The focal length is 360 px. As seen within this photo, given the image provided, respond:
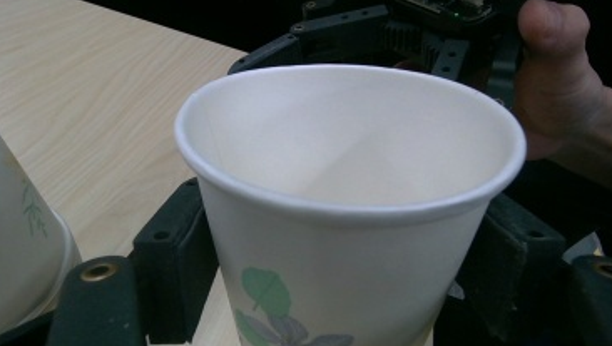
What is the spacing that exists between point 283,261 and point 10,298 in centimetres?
10.9

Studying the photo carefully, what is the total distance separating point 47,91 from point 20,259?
1.032 feet

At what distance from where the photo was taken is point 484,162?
7.4 centimetres

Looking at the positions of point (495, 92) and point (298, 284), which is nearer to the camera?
point (298, 284)

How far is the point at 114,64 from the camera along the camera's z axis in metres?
0.413

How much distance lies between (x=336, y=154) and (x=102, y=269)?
0.198ft

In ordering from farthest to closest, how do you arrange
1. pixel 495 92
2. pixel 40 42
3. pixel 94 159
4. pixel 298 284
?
pixel 40 42 > pixel 94 159 > pixel 495 92 > pixel 298 284

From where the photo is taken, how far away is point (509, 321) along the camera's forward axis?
7.3 cm

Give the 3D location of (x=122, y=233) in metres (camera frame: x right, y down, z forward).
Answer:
(-0.136, 0.045, 0.264)

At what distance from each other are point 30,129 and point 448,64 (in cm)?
34.6

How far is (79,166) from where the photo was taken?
11.77 inches

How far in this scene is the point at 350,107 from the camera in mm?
95

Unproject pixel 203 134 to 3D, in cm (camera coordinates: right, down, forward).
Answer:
(-2.3, -0.8, 7.9)

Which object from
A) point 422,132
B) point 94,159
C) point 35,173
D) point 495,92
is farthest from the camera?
point 94,159

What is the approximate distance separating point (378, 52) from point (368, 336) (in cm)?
16.0

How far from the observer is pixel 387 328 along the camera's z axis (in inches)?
2.77

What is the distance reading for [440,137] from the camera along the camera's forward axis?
8.5 centimetres

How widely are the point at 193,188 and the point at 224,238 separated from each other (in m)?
0.026

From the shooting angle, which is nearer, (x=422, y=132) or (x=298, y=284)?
(x=298, y=284)

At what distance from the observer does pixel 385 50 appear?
0.195 metres

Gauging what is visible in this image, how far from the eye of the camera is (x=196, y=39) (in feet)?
1.631

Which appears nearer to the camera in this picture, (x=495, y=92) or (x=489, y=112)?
(x=489, y=112)

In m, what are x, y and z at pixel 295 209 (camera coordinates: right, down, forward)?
(-0.002, 0.005, 0.052)
